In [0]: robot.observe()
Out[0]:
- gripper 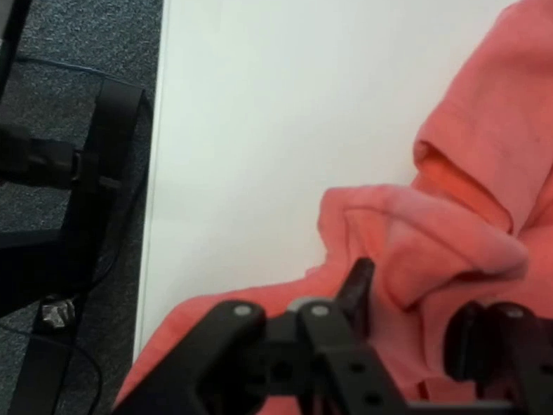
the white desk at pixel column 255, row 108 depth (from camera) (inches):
9.5
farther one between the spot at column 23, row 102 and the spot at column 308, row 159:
spot at column 23, row 102
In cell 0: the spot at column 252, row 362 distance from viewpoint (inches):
4.3
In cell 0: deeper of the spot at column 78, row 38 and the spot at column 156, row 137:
spot at column 78, row 38
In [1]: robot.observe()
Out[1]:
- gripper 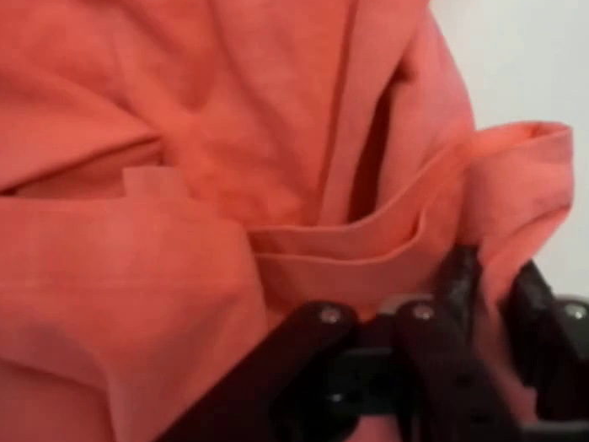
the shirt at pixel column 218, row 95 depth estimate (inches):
7.0
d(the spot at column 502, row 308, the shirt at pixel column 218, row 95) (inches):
3.8
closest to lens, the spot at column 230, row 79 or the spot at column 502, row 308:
spot at column 502, row 308
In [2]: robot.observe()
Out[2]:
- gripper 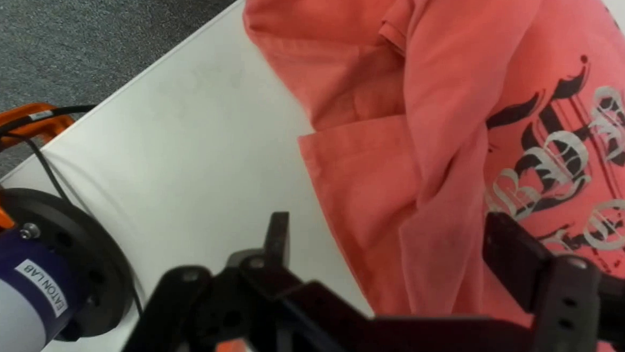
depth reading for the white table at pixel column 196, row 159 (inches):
11.5
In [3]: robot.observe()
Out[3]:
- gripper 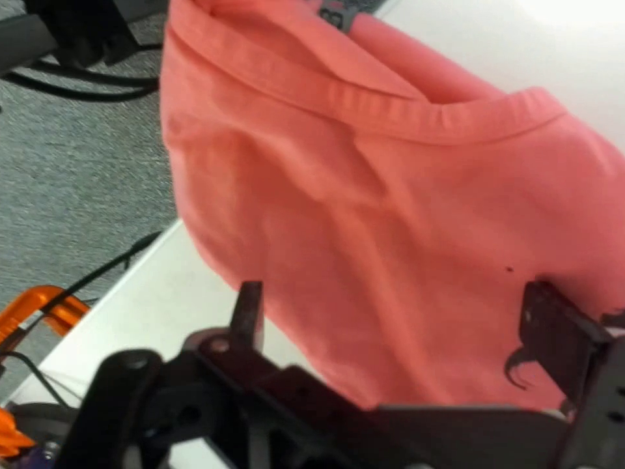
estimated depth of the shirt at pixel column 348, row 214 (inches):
6.8
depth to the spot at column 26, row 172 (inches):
46.7
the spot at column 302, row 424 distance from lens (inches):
3.3
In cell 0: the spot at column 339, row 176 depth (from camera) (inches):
9.7
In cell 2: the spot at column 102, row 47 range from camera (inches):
41.6
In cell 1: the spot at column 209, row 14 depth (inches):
6.8
